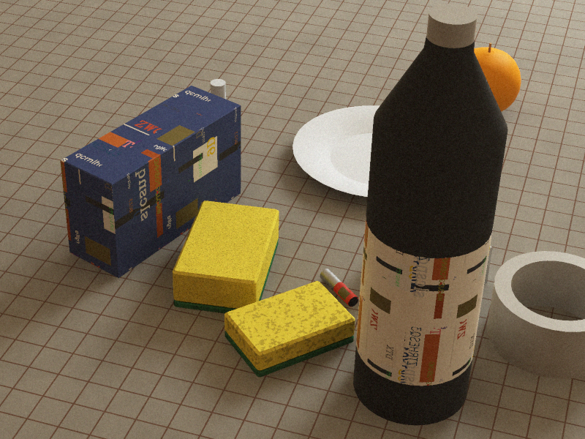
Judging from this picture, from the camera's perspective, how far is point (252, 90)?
4.177ft

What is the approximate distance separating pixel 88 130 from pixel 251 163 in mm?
178

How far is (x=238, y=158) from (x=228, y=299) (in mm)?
178

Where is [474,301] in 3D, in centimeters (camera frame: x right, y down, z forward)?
(12.8, 5.7, 81.6)

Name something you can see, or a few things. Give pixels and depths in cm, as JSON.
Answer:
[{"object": "sponge", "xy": [226, 257], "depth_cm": 96.4}, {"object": "box", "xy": [151, 178], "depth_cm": 98.1}]

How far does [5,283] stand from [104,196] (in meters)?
0.120

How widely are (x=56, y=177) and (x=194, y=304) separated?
243 mm

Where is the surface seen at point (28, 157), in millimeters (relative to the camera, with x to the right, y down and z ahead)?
(-260, -61, 1150)

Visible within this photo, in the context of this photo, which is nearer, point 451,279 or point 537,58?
point 451,279

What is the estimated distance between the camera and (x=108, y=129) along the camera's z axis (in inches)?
47.17

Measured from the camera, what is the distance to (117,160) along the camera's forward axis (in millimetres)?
970

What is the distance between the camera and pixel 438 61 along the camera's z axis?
0.724 m

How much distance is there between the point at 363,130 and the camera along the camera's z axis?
47.19 inches

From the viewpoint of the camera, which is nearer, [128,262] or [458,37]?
[458,37]

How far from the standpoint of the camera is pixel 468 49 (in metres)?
0.722

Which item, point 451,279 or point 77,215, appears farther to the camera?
point 77,215

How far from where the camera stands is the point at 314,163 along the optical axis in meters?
1.133

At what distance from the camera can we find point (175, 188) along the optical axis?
3.331 feet
